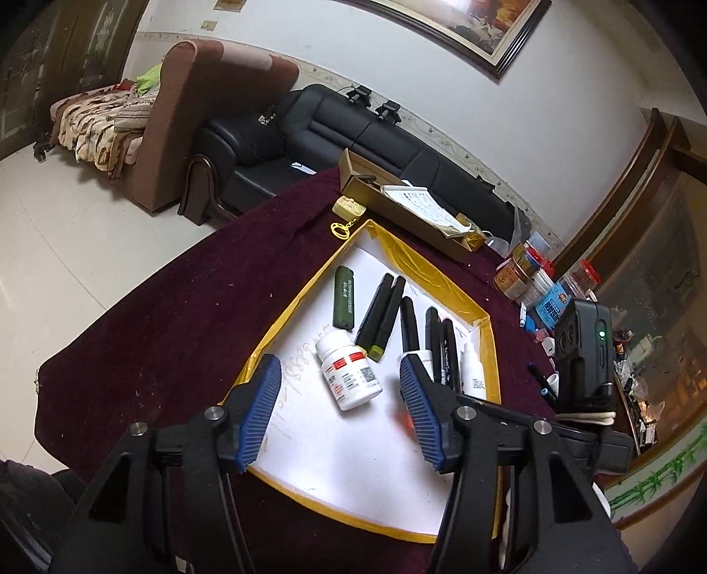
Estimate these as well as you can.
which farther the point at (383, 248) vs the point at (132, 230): the point at (132, 230)
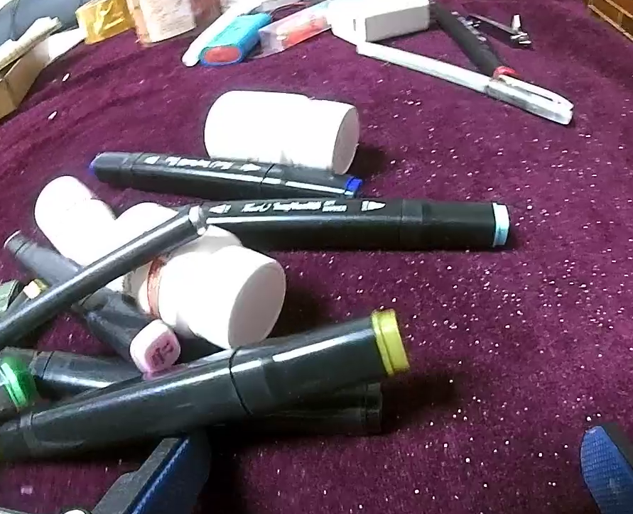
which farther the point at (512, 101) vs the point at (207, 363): the point at (512, 101)
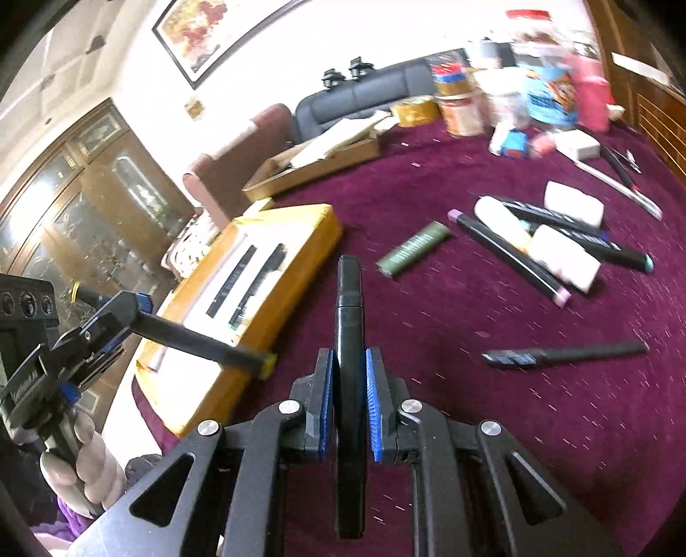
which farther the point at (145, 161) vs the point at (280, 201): the point at (145, 161)
